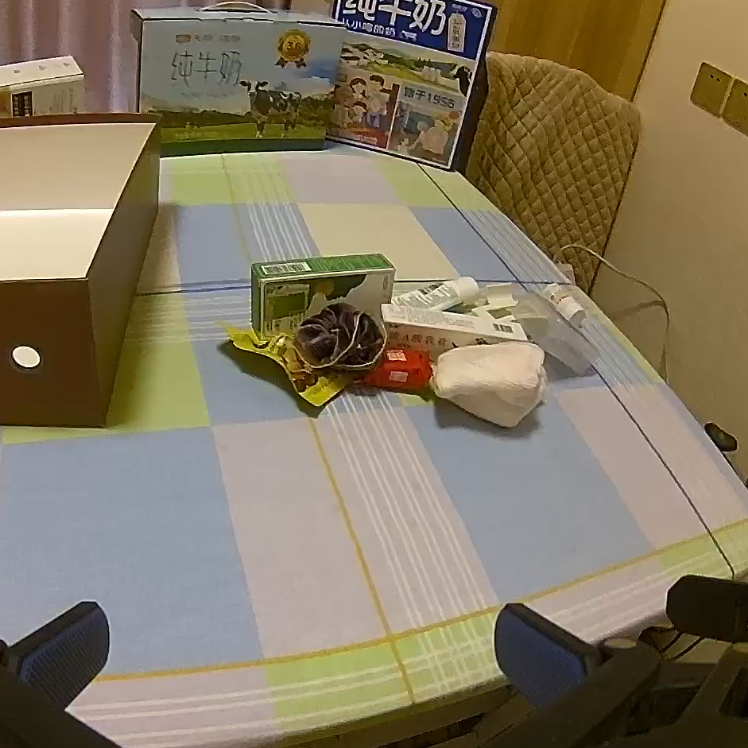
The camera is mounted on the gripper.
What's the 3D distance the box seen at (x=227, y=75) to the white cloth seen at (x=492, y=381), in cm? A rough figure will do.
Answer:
54
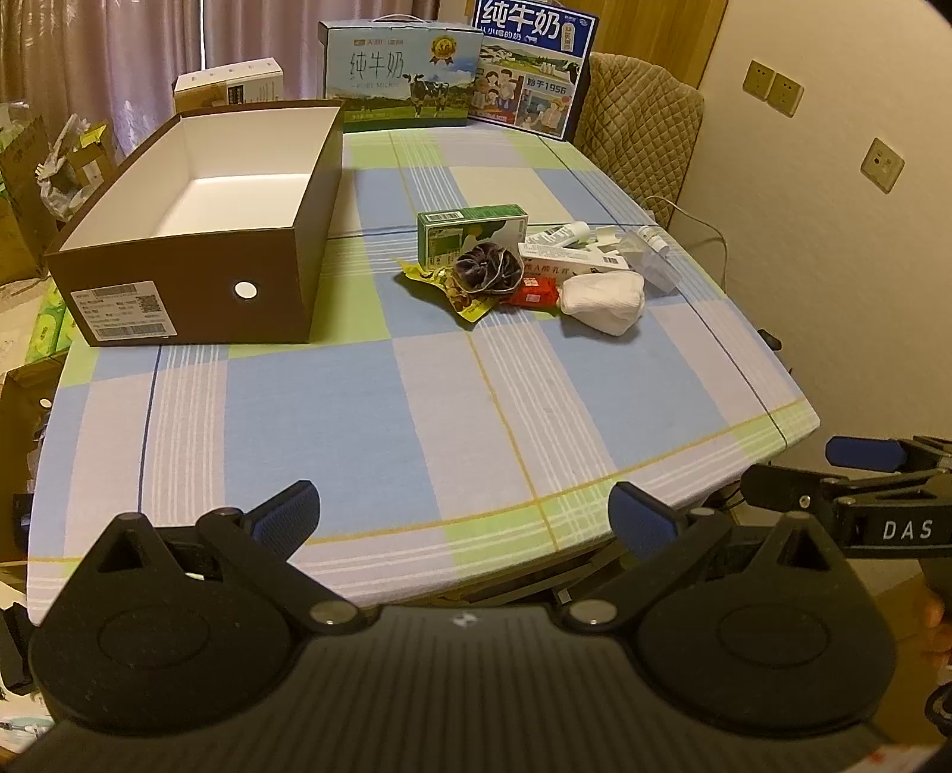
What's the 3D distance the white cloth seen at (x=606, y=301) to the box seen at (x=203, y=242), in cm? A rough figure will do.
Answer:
33
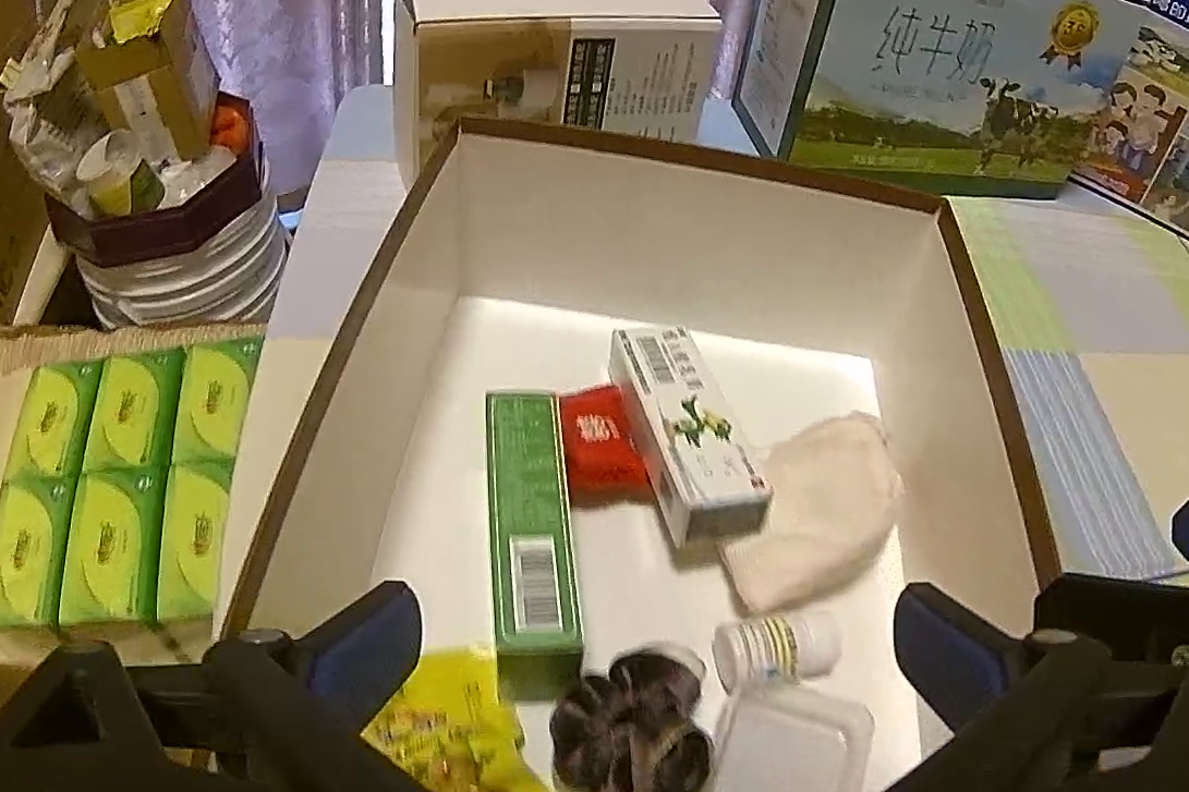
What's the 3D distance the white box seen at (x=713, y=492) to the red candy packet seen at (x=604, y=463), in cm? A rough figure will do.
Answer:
5
